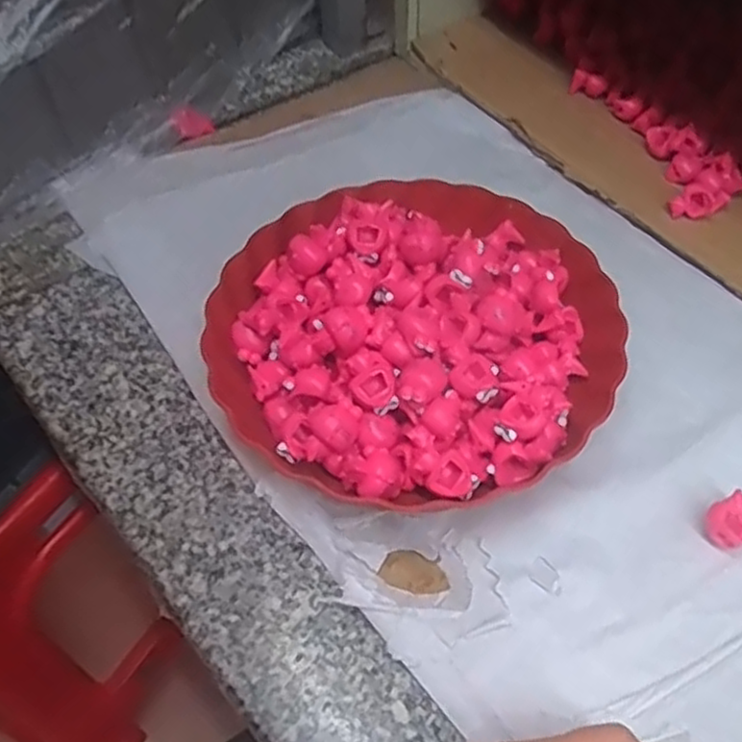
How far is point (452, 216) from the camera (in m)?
0.413
